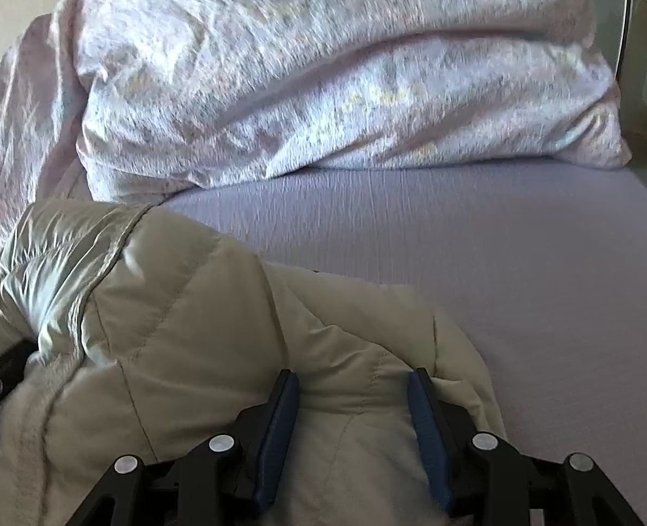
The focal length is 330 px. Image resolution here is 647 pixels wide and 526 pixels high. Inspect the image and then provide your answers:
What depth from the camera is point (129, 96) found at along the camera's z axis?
0.693ft

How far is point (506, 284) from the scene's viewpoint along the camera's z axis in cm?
18.6

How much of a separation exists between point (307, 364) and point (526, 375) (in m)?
0.120

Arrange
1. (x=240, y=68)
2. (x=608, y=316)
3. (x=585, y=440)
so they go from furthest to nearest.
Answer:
(x=240, y=68) → (x=608, y=316) → (x=585, y=440)

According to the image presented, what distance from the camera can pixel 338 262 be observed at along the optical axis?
0.208m

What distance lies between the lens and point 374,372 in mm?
109

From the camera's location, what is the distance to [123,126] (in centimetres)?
21.6

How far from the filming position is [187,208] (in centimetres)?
24.8

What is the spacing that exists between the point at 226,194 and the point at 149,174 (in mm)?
69

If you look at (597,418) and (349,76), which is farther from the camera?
(349,76)

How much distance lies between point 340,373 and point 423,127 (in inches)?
7.31

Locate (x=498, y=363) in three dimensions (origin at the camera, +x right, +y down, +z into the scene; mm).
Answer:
(93, 53, 152)

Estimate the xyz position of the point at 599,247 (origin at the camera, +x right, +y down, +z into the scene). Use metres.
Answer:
(0.212, -0.018, 0.191)

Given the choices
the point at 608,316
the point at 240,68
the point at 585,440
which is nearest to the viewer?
the point at 585,440

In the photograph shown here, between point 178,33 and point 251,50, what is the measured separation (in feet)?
0.222

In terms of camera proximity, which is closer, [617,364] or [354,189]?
[617,364]

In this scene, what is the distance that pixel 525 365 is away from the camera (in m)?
0.148

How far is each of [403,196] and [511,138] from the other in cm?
9.4

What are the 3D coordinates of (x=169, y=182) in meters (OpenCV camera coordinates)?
(-0.124, -0.066, 0.241)

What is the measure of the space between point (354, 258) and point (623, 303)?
193 mm

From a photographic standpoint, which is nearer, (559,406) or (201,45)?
(559,406)

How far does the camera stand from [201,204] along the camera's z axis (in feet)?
0.812

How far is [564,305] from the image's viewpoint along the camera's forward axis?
0.167 meters
